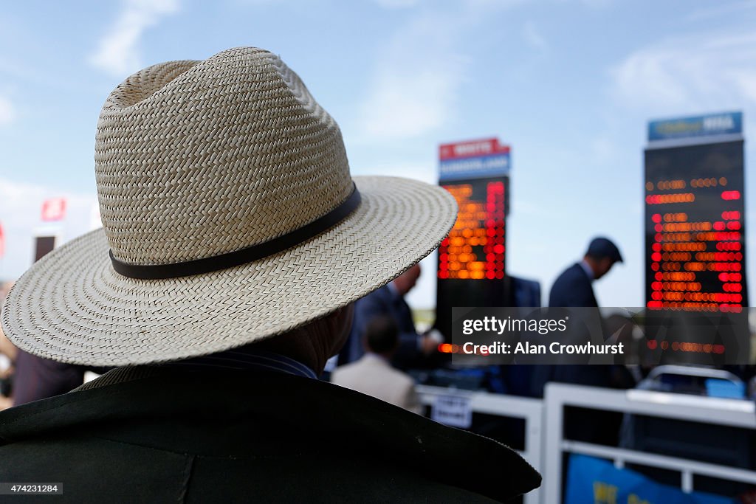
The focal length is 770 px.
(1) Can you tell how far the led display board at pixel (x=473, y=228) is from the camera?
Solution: ~491 cm
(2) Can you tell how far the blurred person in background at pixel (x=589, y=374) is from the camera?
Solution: ~386 cm
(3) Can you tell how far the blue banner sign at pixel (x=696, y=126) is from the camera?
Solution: ~410 cm
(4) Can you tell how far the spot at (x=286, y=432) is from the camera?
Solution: ~155 cm
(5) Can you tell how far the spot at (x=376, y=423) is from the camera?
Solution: ~155 cm
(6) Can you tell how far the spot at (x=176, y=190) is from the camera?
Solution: ~164 cm
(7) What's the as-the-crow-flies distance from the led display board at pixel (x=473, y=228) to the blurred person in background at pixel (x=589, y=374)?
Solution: ~138 cm
